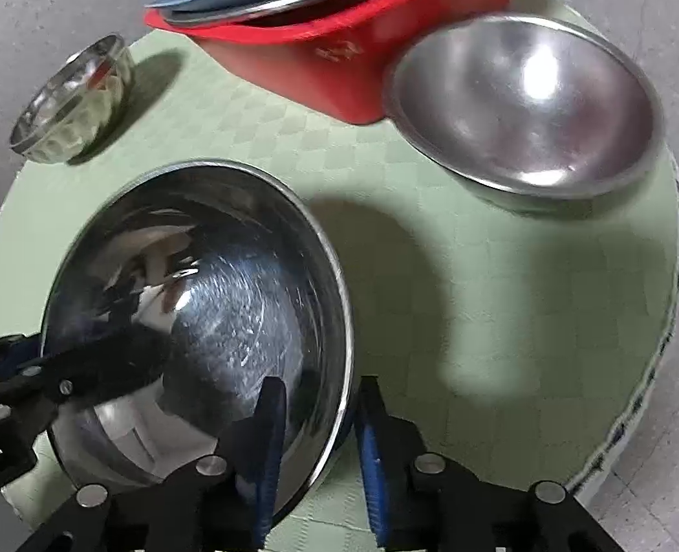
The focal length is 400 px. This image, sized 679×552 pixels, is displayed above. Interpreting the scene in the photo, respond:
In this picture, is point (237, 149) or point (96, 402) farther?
point (237, 149)

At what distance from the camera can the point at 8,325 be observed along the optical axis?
0.201m

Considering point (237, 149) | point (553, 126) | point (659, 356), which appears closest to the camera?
point (659, 356)

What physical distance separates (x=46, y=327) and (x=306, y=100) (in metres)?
0.158

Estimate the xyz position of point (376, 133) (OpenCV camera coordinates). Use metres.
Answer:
(0.017, -0.065, 0.174)

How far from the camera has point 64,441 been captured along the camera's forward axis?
0.112 metres

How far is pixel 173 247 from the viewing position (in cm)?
15.0

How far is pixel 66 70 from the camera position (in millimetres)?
235

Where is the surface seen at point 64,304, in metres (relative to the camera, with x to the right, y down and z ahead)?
(-0.113, 0.011, 0.137)

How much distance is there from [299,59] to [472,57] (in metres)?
0.072

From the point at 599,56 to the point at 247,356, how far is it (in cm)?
18.4

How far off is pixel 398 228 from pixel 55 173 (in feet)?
0.952

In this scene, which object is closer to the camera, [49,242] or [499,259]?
[499,259]

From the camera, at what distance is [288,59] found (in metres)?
0.143

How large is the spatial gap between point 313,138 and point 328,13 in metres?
0.070

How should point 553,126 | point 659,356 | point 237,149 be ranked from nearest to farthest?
point 659,356 < point 553,126 < point 237,149

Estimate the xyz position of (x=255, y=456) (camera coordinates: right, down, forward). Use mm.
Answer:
(-18, 39, 80)

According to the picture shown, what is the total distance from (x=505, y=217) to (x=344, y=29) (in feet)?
0.286

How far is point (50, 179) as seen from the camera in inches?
10.47

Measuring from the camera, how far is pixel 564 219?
13.2 centimetres

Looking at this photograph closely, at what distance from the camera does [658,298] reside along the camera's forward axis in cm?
10.8

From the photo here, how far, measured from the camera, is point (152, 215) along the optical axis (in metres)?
0.141

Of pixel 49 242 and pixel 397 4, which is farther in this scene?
pixel 49 242
